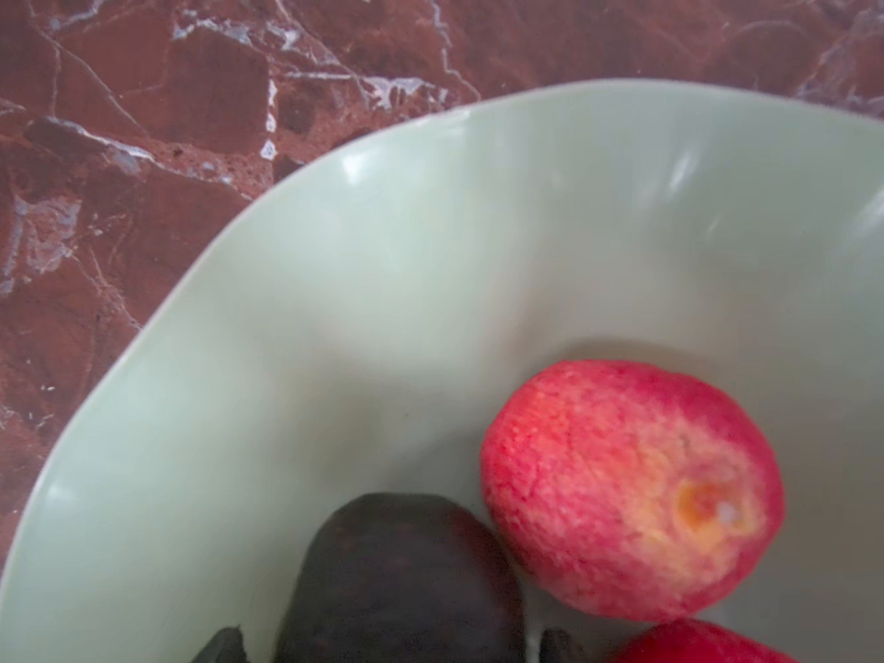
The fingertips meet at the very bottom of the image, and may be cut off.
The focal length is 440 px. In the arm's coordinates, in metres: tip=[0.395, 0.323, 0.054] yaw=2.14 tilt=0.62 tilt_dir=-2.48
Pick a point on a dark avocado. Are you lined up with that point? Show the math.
Dark avocado: pixel (398, 660)
Where the gripper would land, going straight down: (381, 647)
Gap right in the picture ~ 0.005 m
Gap up in the picture ~ 0.004 m
Picture right, in the arm's axes = (cos(yaw), sin(yaw)) = (cos(2.14), sin(2.14)) = (-0.539, 0.842)
Picture up, in the arm's axes = (-sin(yaw), cos(yaw)) = (-0.842, -0.539)
Move = gap right * picture right + gap up * picture up = 0.005 * (-0.539, 0.842) + 0.004 * (-0.842, -0.539) = (-0.006, 0.002) m
New position = tip + move = (0.395, 0.323) + (-0.006, 0.002) = (0.389, 0.325) m
Length of the move = sqrt((-0.006)**2 + 0.002**2) = 0.006 m
Lined up (within 0.02 m)? 0.006 < 0.02, so yes
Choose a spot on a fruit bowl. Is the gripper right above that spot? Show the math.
Fruit bowl: pixel (771, 247)
Where the gripper would land, going straight down: (381, 647)
Gap right in the picture ~ 0.082 m
Gap up in the picture ~ 0.078 m
Picture right, in the arm's axes = (cos(yaw), sin(yaw)) = (cos(2.14), sin(2.14)) = (-0.539, 0.842)
Picture up, in the arm's axes = (-sin(yaw), cos(yaw)) = (-0.842, -0.539)
Move = gap right * picture right + gap up * picture up = 0.082 * (-0.539, 0.842) + 0.078 * (-0.842, -0.539) = (-0.110, 0.027) m
New position = tip + move = (0.395, 0.323) + (-0.110, 0.027) = (0.285, 0.350) m
Length of the move = sqrt((-0.110)**2 + 0.027**2) = 0.113 m
Lined up (within 0.02 m)? 0.113 >= 0.02, so no
